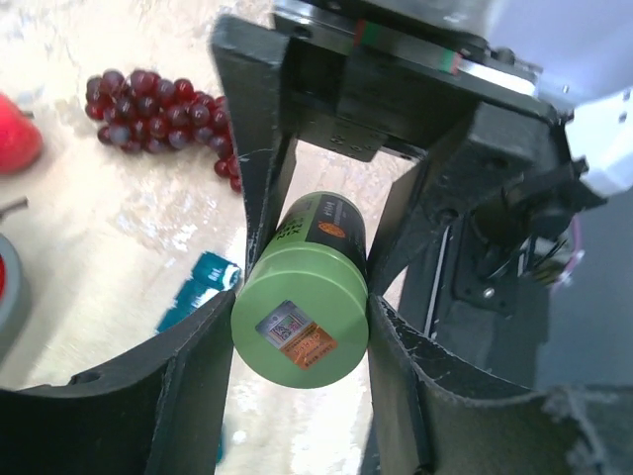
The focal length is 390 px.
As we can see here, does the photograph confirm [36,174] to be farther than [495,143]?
Yes

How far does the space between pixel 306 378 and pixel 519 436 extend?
0.106 metres

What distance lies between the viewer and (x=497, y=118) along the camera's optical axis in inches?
4.19

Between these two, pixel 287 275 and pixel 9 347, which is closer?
pixel 287 275

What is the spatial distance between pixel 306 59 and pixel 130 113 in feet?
0.984

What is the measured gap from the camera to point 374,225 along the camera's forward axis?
1.397 feet

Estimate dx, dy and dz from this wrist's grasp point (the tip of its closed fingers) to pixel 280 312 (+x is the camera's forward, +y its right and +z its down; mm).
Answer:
(-15, -6, 0)

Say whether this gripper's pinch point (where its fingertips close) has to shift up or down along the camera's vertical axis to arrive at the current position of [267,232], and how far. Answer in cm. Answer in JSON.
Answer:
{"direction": "up", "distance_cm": 2.8}

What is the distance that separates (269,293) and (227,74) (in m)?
0.070

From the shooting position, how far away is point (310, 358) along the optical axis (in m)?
0.139

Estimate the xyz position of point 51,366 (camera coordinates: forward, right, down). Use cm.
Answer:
(31.7, -22.5, 10.5)

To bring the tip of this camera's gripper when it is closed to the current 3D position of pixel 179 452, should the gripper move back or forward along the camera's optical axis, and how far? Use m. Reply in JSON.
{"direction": "back", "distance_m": 0.064}

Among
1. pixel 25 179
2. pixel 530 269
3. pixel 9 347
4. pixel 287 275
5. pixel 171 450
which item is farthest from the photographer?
pixel 530 269

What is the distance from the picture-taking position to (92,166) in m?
0.389

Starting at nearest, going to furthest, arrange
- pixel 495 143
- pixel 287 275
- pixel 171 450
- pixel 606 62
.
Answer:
pixel 171 450, pixel 495 143, pixel 287 275, pixel 606 62

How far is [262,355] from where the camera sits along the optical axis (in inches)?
5.53

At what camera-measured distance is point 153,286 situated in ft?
1.171

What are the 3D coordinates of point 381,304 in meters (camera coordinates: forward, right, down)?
(0.130, 0.020, 0.021)

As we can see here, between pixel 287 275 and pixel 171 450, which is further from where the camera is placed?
pixel 287 275

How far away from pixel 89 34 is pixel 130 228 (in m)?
0.261

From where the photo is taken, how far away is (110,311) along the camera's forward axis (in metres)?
0.341

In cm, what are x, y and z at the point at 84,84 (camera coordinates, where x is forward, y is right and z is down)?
(42.4, -26.5, -17.3)

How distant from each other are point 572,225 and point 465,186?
43.1cm

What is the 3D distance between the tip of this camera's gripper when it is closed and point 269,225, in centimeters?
3.9

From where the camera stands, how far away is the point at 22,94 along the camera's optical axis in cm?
40.5

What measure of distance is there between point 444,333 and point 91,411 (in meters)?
0.378

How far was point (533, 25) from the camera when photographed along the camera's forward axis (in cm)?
51.9
